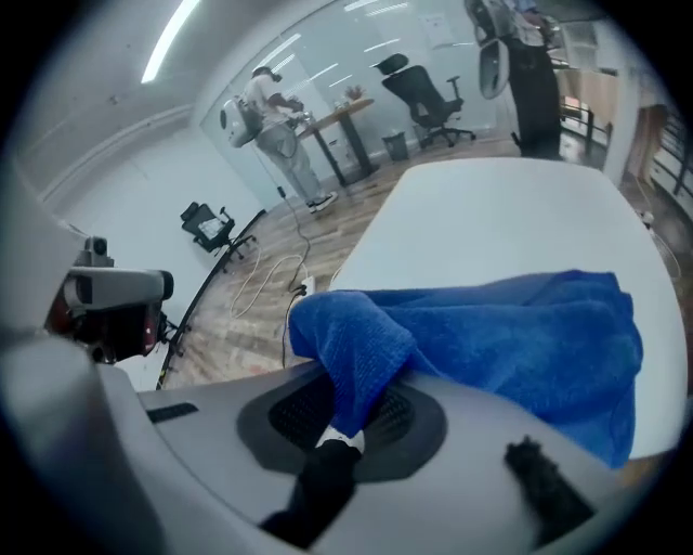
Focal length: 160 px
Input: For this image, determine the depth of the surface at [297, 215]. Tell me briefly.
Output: In camera coordinates, the surface at [297, 215] has a depth of 191.6 centimeters.
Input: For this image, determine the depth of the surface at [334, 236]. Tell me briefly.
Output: In camera coordinates, the surface at [334, 236] has a depth of 115.1 centimeters.
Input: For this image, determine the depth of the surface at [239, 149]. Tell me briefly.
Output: In camera coordinates, the surface at [239, 149] has a depth of 218.6 centimeters.
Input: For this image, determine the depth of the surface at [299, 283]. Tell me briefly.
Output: In camera coordinates, the surface at [299, 283] has a depth of 99.3 centimeters.
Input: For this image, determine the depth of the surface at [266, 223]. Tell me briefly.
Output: In camera coordinates, the surface at [266, 223] has a depth of 247.8 centimeters.
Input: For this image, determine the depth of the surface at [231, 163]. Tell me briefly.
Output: In camera coordinates, the surface at [231, 163] has a depth of 241.3 centimeters.
